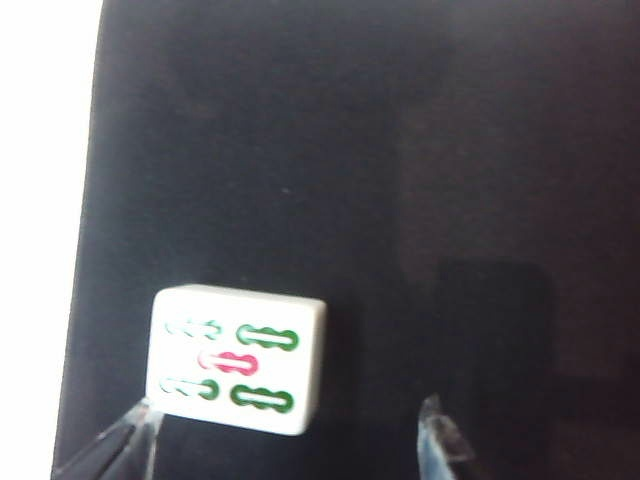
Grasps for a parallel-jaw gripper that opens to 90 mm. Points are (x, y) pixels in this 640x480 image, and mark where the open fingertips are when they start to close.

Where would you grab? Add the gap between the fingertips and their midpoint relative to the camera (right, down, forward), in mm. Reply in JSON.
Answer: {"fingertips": [[245, 438], [258, 252]], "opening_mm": 58, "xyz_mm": [-24, 32, 140]}

